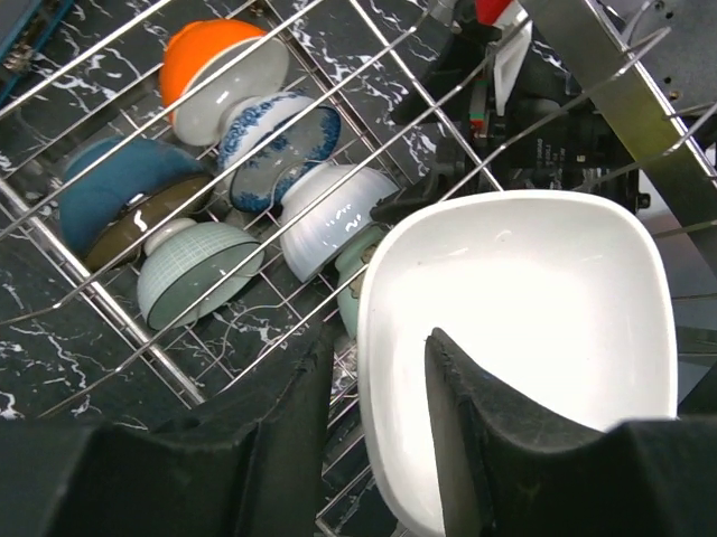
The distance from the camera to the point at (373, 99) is 52.9cm.
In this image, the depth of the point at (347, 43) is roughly 52.5cm.
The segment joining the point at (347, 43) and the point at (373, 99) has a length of 6.6cm.
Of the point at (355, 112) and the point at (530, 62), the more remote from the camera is the point at (355, 112).
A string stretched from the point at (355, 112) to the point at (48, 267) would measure 34.0cm.
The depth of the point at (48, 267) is 47.1cm.
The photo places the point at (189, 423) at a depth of 7.4cm.
